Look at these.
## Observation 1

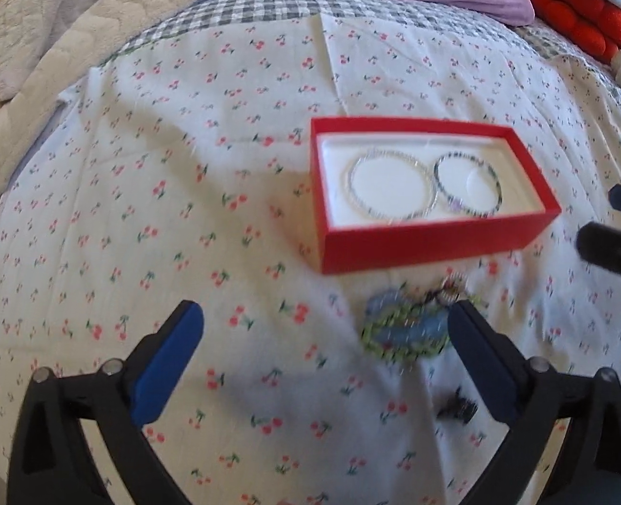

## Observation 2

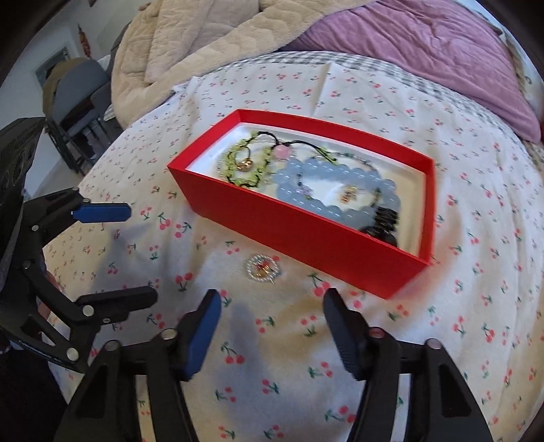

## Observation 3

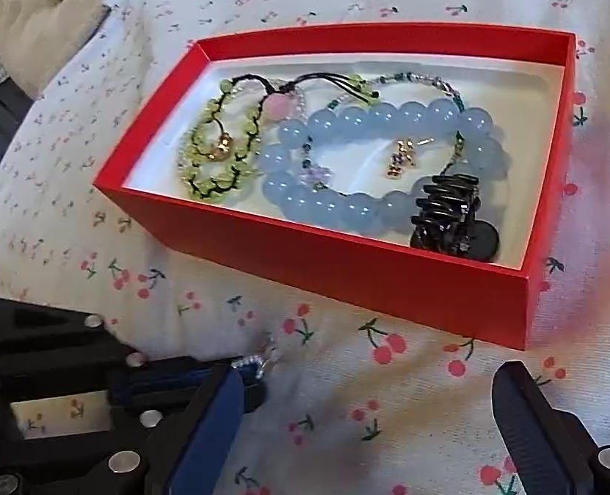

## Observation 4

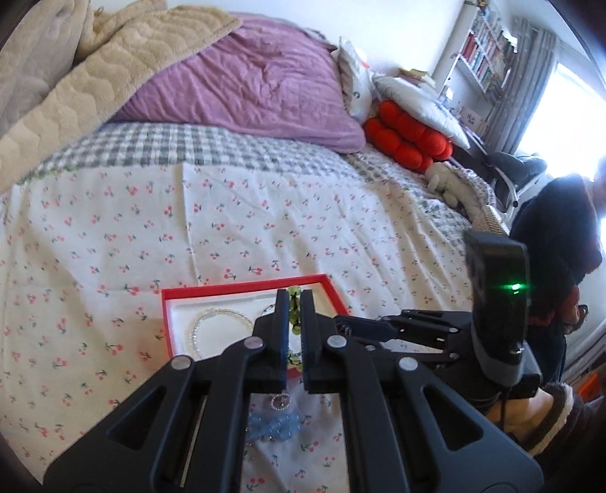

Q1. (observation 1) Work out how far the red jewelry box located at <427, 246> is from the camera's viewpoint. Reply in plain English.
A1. The z-distance from the camera to the red jewelry box located at <427, 246> is 17.0 centimetres.

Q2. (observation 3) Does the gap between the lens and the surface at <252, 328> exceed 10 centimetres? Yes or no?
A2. yes

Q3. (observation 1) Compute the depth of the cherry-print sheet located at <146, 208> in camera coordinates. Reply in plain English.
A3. Looking through the camera, the cherry-print sheet located at <146, 208> is about 21.3 centimetres away.

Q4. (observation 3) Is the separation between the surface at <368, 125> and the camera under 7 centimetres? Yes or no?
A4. no

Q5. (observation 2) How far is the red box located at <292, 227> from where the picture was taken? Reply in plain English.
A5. The depth of the red box located at <292, 227> is 11.5 centimetres.

